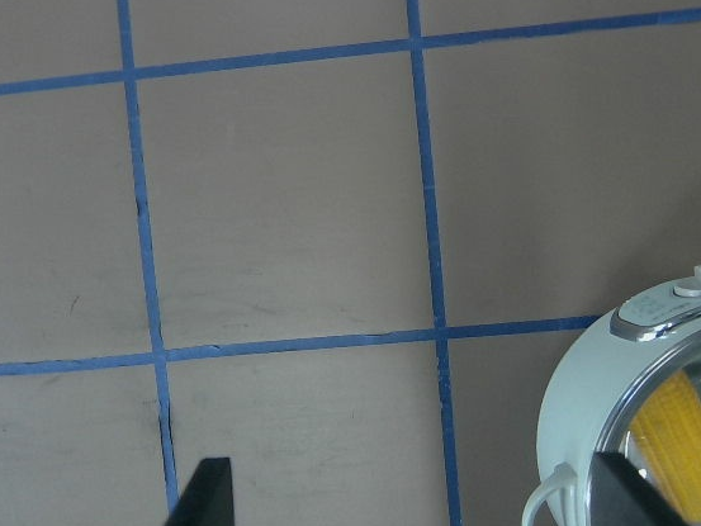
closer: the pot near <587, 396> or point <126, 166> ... The pot near <587, 396>.
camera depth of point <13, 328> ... 516 mm.
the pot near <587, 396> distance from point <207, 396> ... 305 mm.
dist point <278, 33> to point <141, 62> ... 118 mm.
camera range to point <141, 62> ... 494 mm.
